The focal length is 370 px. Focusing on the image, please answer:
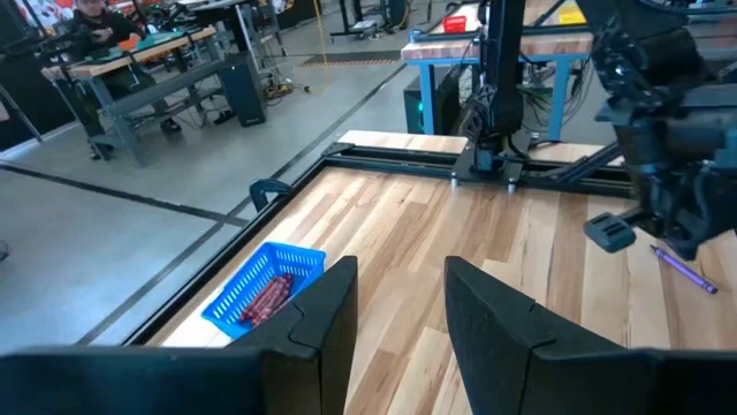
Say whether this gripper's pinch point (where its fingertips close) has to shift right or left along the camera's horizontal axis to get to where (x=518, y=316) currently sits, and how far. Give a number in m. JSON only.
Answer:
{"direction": "right", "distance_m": 0.017}

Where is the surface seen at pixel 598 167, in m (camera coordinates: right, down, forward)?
(0.381, -0.072, 0.621)

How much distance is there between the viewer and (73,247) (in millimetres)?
2394

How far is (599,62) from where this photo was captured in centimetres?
38.8

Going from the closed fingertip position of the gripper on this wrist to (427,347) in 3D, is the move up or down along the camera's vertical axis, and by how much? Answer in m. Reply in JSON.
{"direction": "down", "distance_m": 0.148}

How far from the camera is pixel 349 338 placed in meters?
0.086

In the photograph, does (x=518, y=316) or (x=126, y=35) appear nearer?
(x=518, y=316)

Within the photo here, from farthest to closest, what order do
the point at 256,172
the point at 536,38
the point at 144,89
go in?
1. the point at 144,89
2. the point at 256,172
3. the point at 536,38

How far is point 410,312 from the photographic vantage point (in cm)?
50.2

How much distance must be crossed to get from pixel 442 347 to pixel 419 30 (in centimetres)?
174.8

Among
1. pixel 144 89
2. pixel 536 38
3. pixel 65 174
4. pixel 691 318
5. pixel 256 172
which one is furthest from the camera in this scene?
pixel 65 174

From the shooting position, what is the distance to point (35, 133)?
408.1 centimetres

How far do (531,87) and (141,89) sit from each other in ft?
10.514

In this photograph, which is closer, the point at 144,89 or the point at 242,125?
the point at 144,89

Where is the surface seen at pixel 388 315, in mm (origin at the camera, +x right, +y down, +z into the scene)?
(24, 141, 504)

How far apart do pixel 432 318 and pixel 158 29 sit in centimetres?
405.0

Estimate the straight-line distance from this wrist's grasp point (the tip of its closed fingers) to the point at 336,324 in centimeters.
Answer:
4.4

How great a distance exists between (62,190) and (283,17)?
15.186 feet

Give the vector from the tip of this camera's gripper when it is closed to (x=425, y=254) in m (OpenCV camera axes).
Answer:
(0.076, 0.050, 0.481)

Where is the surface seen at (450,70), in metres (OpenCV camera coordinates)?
(0.463, -0.806, 2.149)

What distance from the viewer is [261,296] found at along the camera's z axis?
21.80 inches

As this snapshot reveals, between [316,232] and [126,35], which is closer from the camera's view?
[316,232]

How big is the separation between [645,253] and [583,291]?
0.120 meters

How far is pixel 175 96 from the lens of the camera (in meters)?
3.976

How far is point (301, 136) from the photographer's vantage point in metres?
3.290

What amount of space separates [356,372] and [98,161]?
4075 millimetres

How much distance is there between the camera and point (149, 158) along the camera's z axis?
340.6cm
